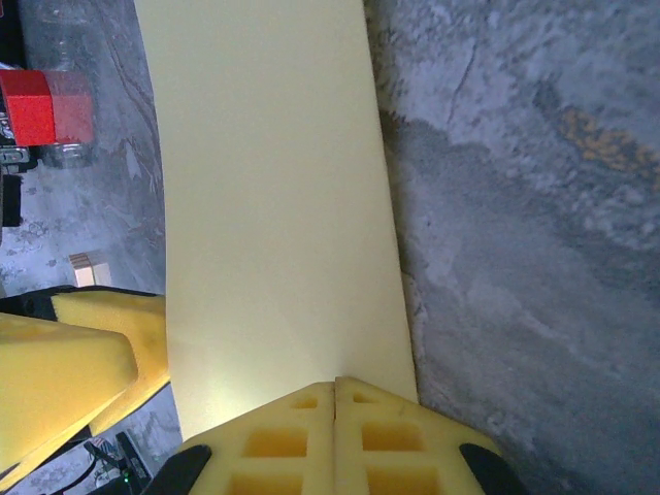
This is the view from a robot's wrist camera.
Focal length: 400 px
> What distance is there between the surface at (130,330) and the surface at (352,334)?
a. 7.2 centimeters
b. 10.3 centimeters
b
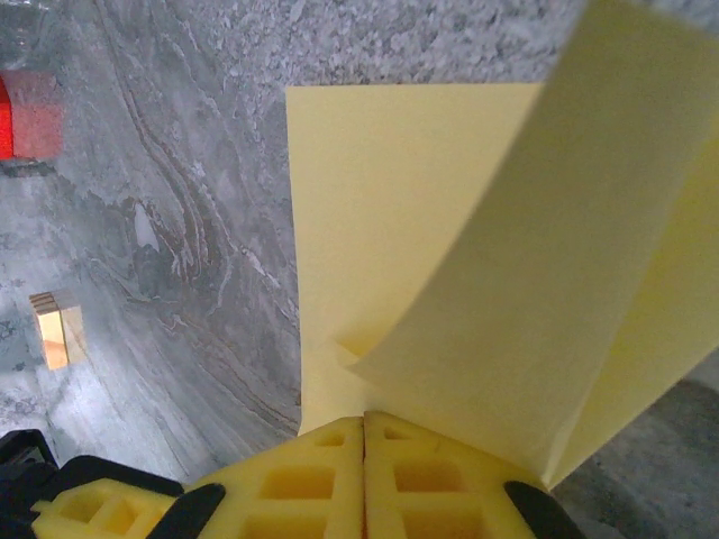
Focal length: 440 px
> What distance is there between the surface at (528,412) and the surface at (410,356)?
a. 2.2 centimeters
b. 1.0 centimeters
a
